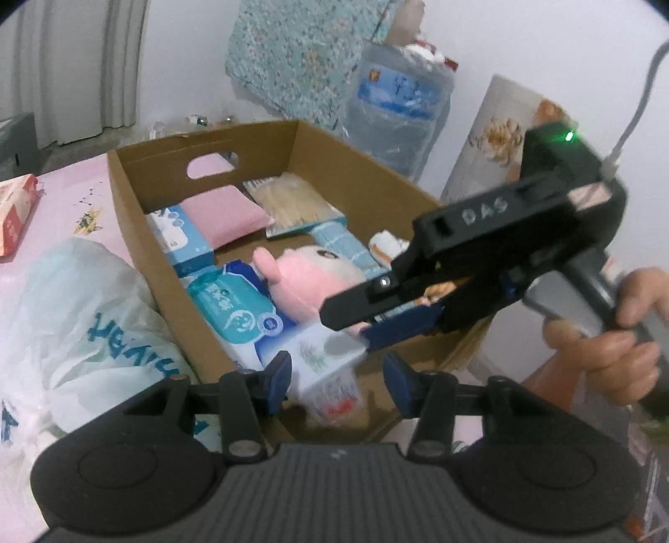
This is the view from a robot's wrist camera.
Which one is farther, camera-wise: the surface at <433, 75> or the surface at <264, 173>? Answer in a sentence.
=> Ranking the surface at <433, 75> and the surface at <264, 173> by depth, the farther comes out as the surface at <433, 75>.
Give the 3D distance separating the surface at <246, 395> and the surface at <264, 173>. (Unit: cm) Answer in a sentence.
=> From the surface at <246, 395> to the surface at <264, 173> it is 41.6cm.
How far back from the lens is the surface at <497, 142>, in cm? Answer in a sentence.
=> Along the camera's viewing axis, the surface at <497, 142> is 55.3cm out.
